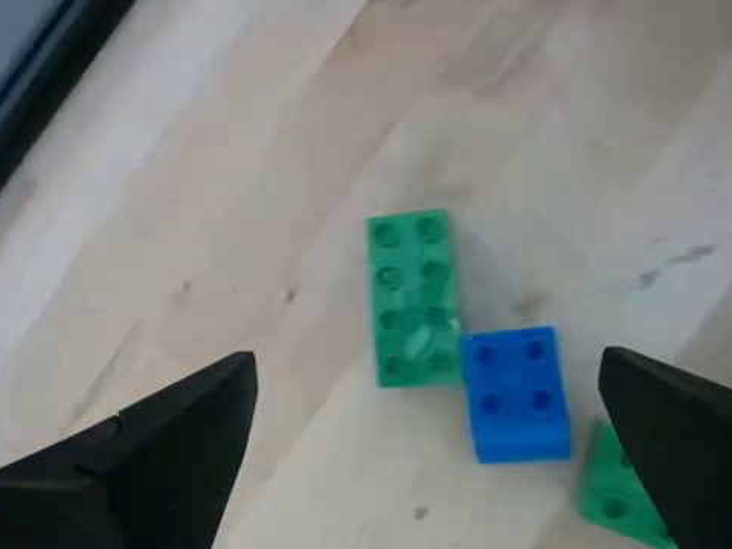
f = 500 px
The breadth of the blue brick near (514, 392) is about 3.1 cm.
